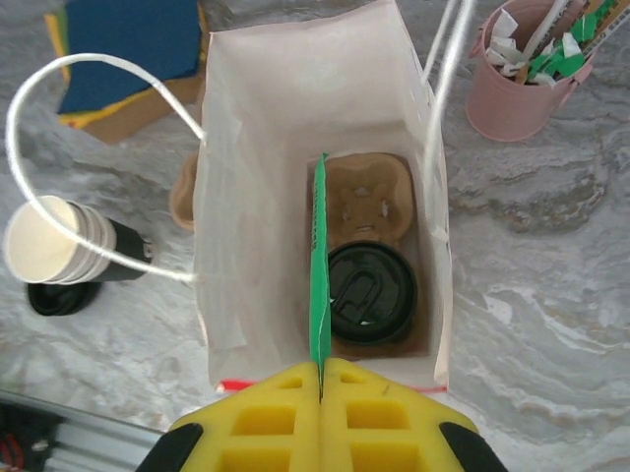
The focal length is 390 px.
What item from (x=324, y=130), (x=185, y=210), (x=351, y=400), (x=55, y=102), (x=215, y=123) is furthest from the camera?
(x=55, y=102)

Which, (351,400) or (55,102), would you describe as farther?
(55,102)

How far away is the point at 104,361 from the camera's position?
49.9 centimetres

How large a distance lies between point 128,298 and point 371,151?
367 millimetres

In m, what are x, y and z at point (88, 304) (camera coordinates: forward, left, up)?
(0.519, 0.311, -0.093)

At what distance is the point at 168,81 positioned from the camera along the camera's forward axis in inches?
18.62

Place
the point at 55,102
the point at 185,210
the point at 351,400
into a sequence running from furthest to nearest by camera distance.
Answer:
1. the point at 55,102
2. the point at 185,210
3. the point at 351,400

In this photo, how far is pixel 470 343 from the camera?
1.326 ft

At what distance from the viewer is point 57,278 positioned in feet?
1.23

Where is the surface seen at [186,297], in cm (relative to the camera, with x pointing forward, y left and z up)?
(48.9, 16.6, -7.8)

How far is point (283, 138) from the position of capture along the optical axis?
0.35m

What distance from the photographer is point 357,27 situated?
213 mm

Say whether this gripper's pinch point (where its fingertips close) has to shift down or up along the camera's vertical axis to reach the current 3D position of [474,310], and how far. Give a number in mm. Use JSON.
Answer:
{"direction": "down", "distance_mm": 44}

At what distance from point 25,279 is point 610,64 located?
659 millimetres

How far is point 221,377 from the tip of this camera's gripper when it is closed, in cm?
12.3

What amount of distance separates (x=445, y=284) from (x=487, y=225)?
0.909 feet

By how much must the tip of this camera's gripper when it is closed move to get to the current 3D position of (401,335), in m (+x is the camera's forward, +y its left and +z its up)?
(0.227, -0.070, -0.048)

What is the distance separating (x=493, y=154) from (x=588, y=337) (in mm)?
214

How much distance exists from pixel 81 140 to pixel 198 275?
1.669 ft

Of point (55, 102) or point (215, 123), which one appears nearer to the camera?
point (215, 123)

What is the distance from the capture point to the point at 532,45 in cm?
36.3

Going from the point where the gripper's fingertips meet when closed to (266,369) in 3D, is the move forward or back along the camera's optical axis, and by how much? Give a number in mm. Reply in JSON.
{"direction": "forward", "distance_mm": 161}

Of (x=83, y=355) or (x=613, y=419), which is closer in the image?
(x=613, y=419)

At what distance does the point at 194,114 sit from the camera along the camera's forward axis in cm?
53.8

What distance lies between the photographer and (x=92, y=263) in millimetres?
391

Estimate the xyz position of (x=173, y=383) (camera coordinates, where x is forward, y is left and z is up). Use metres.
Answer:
(0.471, 0.176, -0.182)

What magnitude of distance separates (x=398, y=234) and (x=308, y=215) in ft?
0.33
